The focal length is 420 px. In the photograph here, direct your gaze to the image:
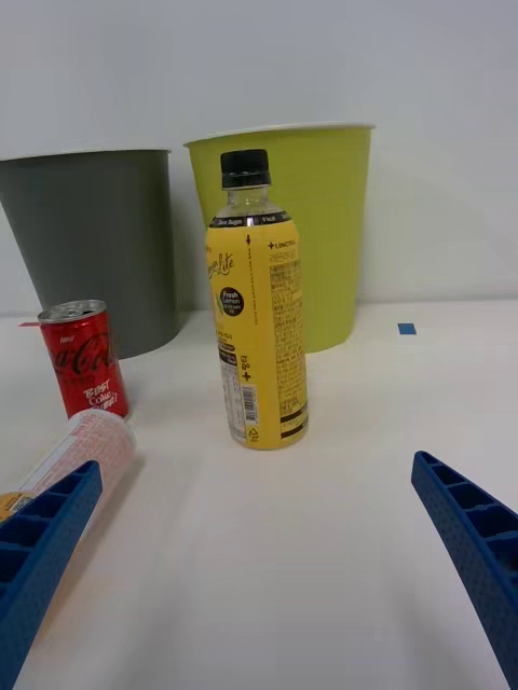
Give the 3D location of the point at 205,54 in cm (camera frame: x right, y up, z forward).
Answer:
(-6.3, 35.3, 50.6)

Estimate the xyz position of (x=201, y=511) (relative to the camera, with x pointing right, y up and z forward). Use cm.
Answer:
(-3.6, -10.6, 27.0)

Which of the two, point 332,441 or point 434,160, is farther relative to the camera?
point 434,160

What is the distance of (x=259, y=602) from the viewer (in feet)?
0.690

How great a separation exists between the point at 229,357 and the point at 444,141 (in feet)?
1.382

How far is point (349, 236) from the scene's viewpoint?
0.444 metres

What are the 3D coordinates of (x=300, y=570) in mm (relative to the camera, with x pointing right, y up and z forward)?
(23, -121, 225)

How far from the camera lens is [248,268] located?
26.1 cm

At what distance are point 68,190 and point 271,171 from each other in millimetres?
202

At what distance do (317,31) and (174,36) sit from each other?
0.560 ft

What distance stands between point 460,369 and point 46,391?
16.73 inches

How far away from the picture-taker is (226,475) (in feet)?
0.985

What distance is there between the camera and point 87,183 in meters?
0.419

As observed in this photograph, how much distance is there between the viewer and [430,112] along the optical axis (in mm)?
503

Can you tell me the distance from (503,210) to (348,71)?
0.861ft

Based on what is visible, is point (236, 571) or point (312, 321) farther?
point (312, 321)

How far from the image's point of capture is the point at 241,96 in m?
0.521

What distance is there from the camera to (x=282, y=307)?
0.275 m

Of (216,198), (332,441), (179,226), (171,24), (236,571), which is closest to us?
(236,571)

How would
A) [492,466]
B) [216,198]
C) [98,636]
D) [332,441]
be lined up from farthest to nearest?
[216,198]
[332,441]
[492,466]
[98,636]

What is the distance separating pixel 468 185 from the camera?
53.4 cm

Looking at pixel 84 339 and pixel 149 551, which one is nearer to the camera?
pixel 149 551

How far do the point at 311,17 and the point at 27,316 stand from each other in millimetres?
604
